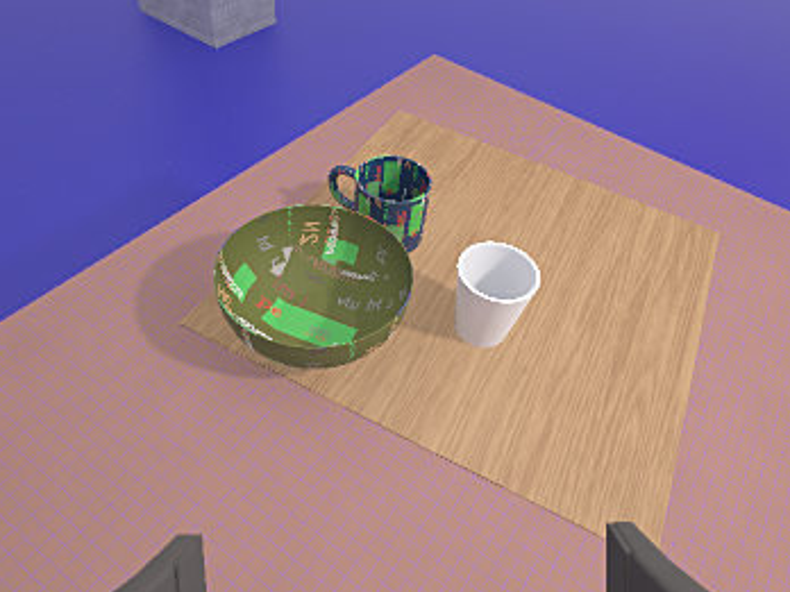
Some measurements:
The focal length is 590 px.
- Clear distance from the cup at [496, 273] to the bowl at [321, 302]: 3.9 centimetres
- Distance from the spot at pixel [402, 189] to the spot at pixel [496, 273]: 15.6 centimetres
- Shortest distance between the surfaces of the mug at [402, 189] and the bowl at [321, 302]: 2.8 centimetres
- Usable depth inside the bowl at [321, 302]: 7.0 centimetres
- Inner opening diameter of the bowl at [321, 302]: 16.2 centimetres
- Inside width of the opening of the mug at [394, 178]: 7.1 centimetres
